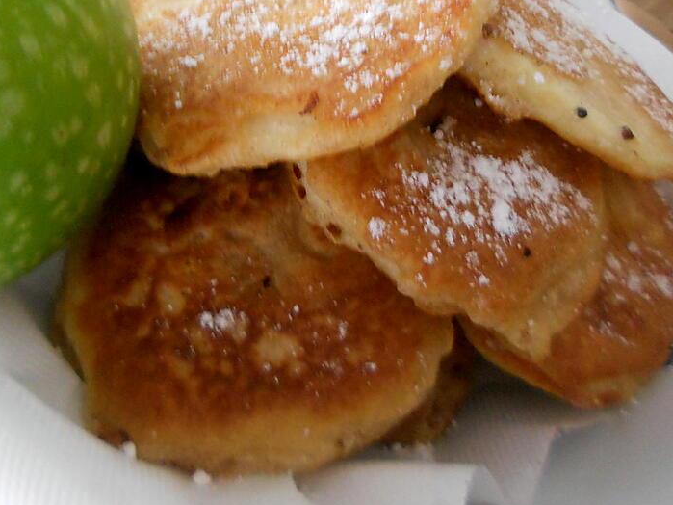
Question: How much distance separates the camera from the stack of apple fritter at x=371, y=181 in centimeters? No need to be exact. Answer in JSON.
Answer: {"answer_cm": 20}

Question: For this image, determine the depth of the golden brown fritter at x=321, y=8. [centimeters] No need to be exact. Answer in JSON.
Answer: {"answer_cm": 21}

